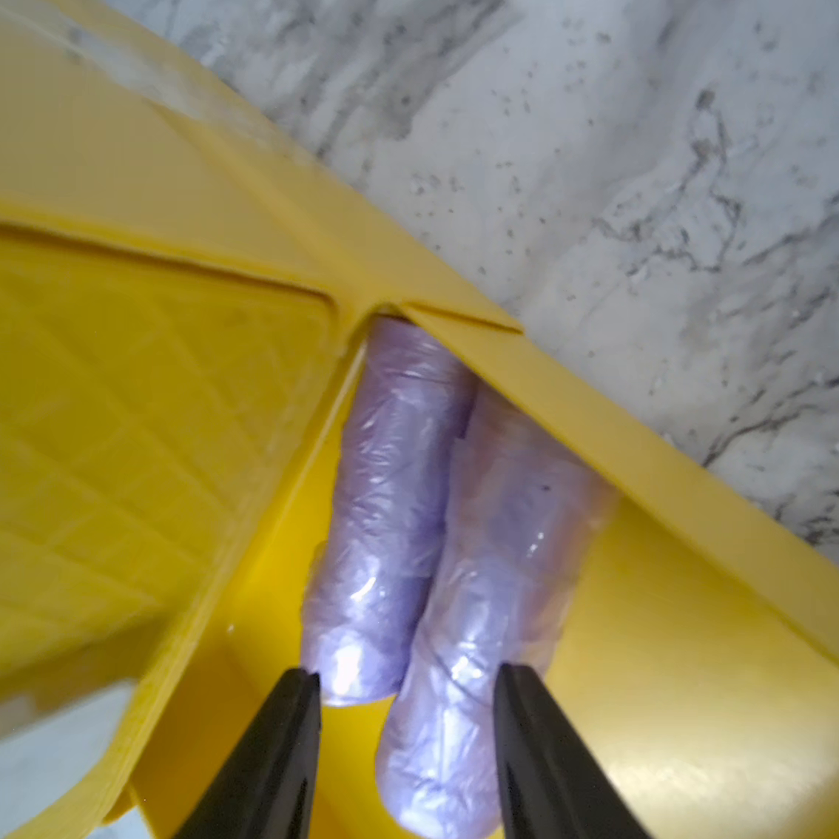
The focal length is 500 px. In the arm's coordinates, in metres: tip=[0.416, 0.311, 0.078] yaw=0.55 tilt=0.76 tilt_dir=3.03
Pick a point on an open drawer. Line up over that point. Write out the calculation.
Open drawer: at (757, 706)
Going straight down, the gripper lands at: (456, 653)
Offset right in the picture ≈ 0.055 m
Offset up in the picture ≈ -0.012 m
Picture right, in the arm's axes = (cos(yaw), sin(yaw)) = (cos(0.55), sin(0.55)) = (0.853, 0.523)
Picture up, in the arm's axes = (-sin(yaw), cos(yaw)) = (-0.523, 0.853)
Move = offset right × picture right + offset up × picture up = 0.055 × (0.853, 0.523) + (-0.012) × (-0.523, 0.853) = (0.053, 0.019) m
Goal = tip + move = (0.416, 0.311) + (0.053, 0.019) = (0.469, 0.330) m
Distance to move = √(0.053² + 0.019²) = 0.056 m
Already lined up (within 0.02 m)? 0.056 ≥ 0.02, so no
